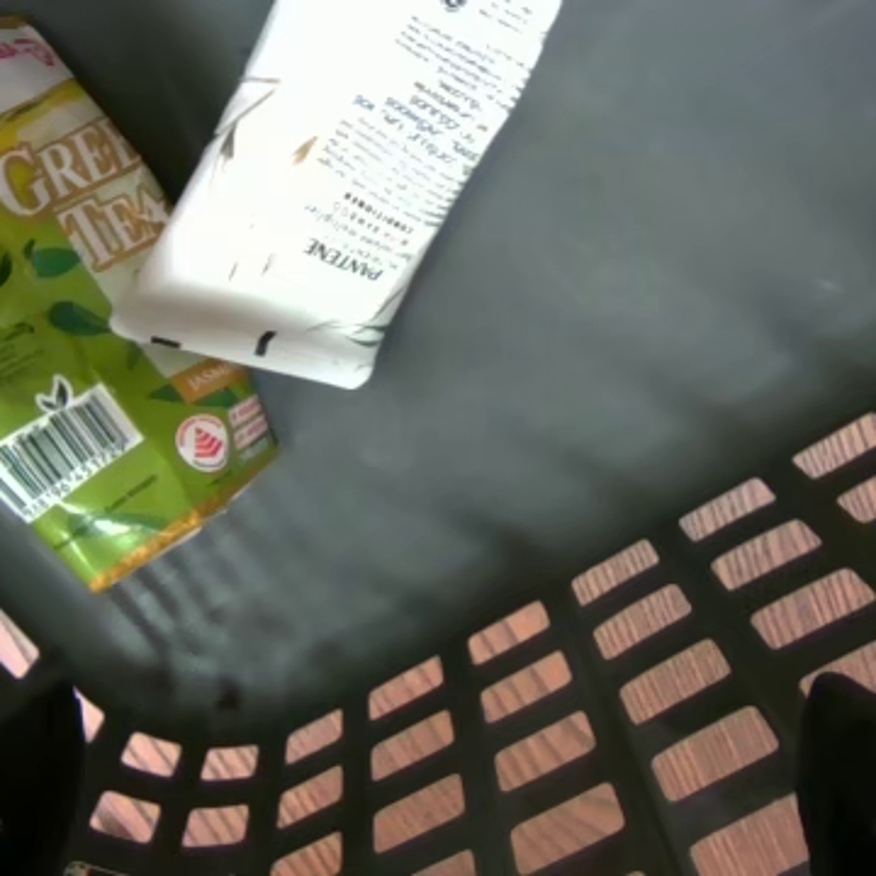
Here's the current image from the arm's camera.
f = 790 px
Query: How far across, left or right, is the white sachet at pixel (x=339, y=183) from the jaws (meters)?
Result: 0.018 m to the left
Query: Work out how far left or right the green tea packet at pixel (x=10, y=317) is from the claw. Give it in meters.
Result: 0.098 m to the left
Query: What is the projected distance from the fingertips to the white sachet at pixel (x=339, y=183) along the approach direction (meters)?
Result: 0.111 m
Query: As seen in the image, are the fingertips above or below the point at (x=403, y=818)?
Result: above
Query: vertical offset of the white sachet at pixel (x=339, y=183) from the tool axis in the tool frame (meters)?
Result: 0.046 m up
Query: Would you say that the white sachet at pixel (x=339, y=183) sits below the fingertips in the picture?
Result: no
